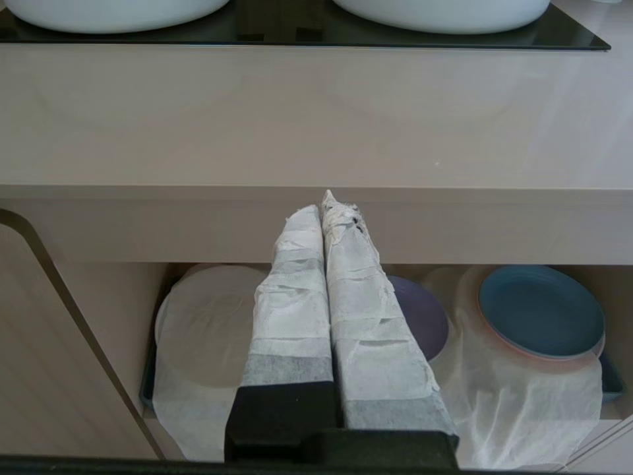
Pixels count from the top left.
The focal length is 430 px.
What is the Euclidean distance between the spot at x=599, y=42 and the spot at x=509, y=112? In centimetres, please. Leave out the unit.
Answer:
24.1
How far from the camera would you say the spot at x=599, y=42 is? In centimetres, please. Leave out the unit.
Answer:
55.1
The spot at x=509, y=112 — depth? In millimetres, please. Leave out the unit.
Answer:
425
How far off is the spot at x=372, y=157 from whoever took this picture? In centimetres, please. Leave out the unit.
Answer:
36.0
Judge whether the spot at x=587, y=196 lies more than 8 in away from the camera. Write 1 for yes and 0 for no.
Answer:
1
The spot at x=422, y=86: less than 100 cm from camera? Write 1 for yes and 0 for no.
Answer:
1
